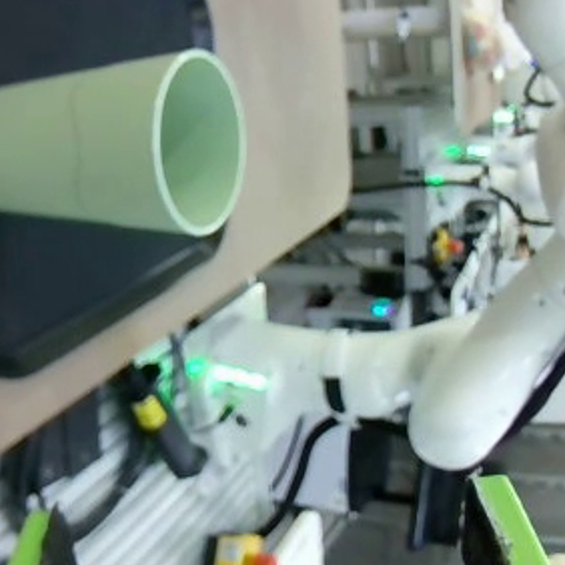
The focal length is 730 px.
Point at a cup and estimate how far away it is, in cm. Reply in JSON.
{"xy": [131, 143], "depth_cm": 30.7}
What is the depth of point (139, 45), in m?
0.559
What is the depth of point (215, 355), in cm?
97.7
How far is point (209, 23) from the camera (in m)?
0.635
